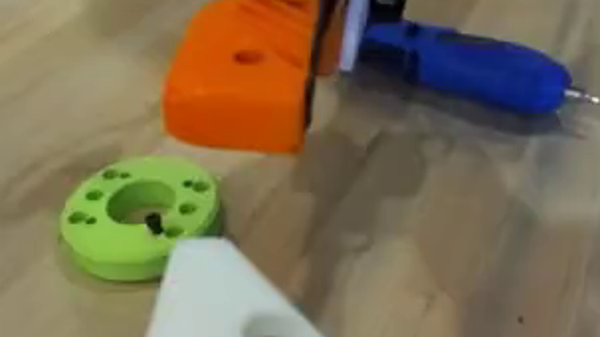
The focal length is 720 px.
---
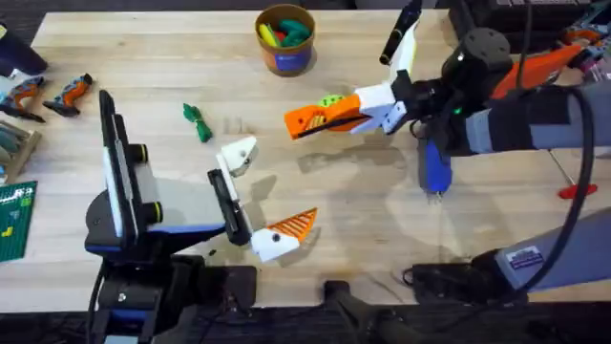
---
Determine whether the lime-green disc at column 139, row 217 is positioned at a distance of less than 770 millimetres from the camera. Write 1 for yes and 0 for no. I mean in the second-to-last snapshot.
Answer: 1
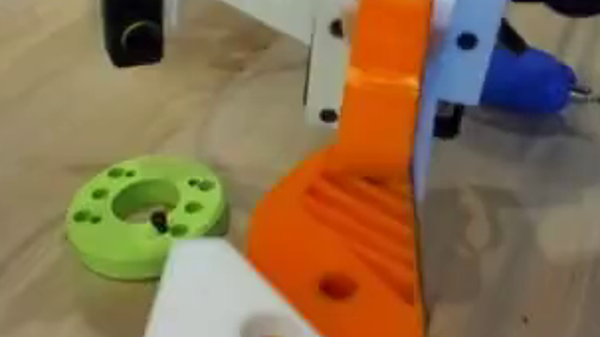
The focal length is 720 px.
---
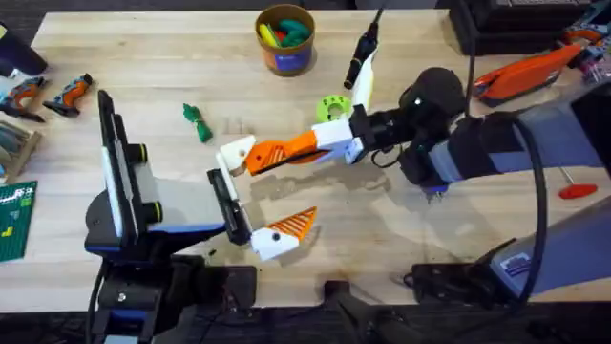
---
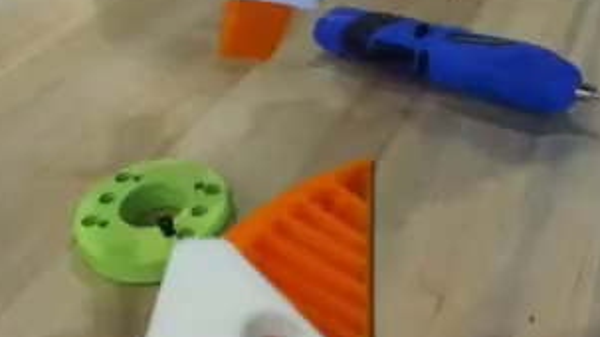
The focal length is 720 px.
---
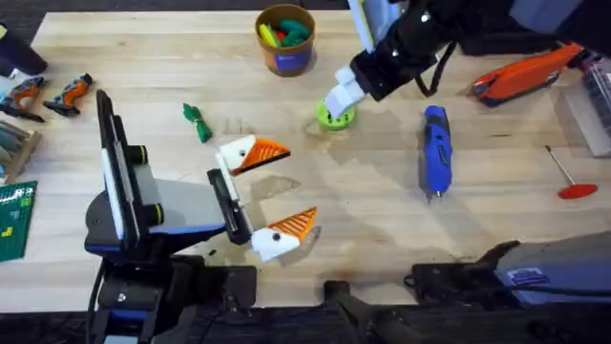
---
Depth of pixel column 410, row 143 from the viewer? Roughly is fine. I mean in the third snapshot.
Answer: ~182 millimetres
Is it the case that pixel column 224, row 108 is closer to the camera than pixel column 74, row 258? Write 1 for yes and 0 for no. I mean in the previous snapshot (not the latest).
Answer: 0
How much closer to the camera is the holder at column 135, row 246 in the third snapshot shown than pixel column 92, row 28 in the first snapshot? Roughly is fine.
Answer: 243 millimetres
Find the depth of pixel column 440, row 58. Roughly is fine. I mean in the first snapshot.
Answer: ~494 millimetres
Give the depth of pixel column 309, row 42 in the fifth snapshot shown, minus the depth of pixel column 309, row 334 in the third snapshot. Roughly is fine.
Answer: 464 millimetres
